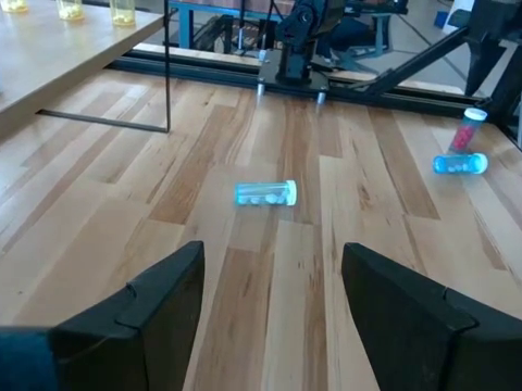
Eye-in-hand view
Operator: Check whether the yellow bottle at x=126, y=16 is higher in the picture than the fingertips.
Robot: yes
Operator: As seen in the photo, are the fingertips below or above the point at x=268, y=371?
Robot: above
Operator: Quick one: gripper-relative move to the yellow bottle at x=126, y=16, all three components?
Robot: 13.1 centimeters to the left, 10.6 centimeters up, 28.9 centimeters forward
